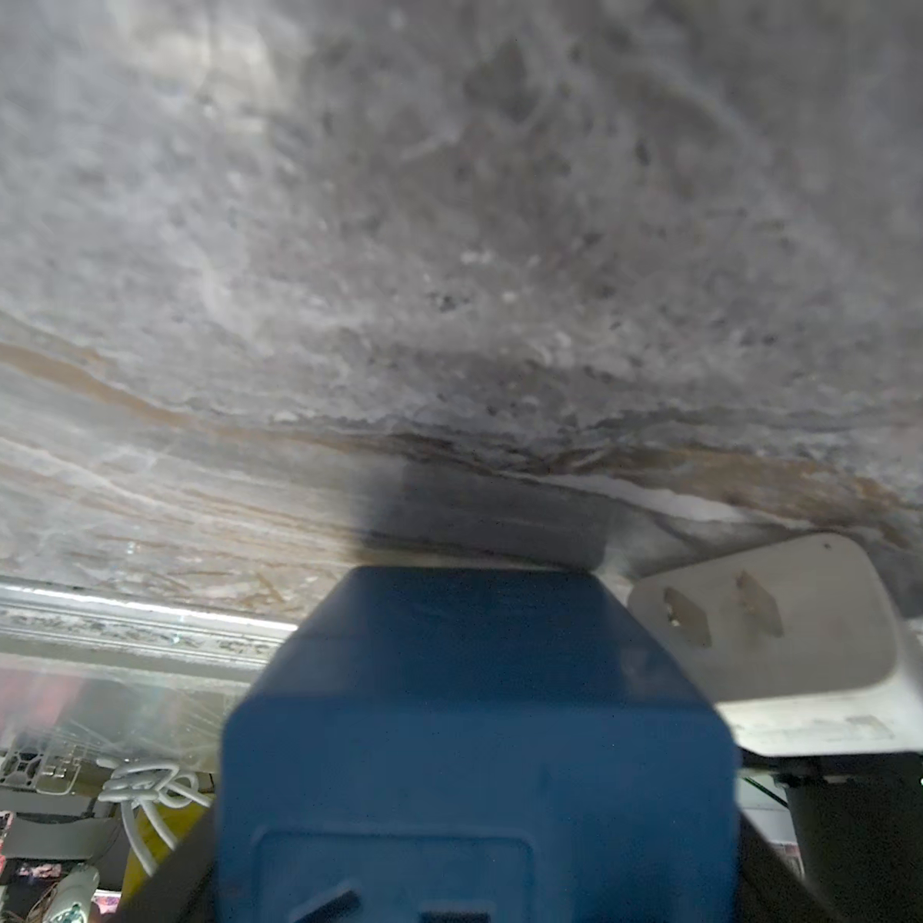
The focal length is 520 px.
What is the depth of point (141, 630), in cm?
16.4
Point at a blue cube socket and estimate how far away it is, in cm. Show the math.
Position in the image: (478, 761)
Endpoints: (223, 744), (734, 744)
Size in pixels = 734 - 223 = 511 px
Physical size ~ 6.1 cm
Distance from the camera = focal length * physical size / size in pixels = 520 * 6.1 / 511 = 6.2 cm
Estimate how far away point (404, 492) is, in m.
0.094
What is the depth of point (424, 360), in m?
0.069
